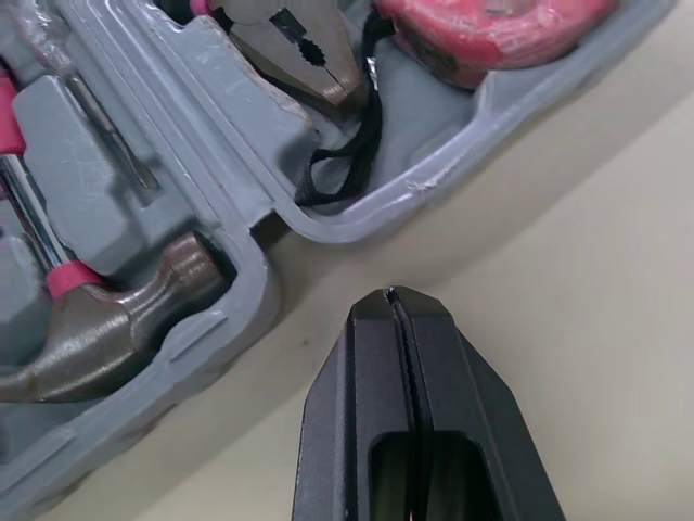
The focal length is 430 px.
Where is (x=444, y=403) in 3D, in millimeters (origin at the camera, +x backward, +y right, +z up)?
(-61, 13, -21)

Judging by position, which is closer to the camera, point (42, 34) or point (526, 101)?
point (526, 101)

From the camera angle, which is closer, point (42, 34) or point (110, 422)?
point (110, 422)

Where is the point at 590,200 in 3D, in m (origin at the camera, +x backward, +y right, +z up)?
(-0.105, 0.058, 0.014)

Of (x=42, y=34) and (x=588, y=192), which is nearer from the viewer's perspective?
(x=588, y=192)

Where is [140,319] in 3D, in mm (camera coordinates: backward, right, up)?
(-99, -50, -14)

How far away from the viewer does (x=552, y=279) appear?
102mm

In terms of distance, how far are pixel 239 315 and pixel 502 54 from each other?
83mm

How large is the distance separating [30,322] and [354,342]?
0.09m

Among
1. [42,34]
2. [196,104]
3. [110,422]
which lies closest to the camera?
[110,422]

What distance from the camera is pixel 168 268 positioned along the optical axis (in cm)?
10.2

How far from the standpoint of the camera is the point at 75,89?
0.13 metres

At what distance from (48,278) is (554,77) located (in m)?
0.13

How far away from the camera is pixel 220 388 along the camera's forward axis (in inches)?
4.35

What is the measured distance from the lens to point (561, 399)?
0.09 metres

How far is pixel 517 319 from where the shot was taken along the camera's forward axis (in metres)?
0.10

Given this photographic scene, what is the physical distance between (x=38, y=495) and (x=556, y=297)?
124mm

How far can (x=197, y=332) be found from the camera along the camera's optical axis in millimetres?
94

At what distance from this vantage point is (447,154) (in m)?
0.10

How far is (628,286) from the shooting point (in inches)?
3.87

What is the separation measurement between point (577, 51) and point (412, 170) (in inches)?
1.82

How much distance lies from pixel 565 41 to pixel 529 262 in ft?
0.17

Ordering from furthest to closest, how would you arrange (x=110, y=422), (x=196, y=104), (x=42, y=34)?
(x=42, y=34) > (x=196, y=104) > (x=110, y=422)
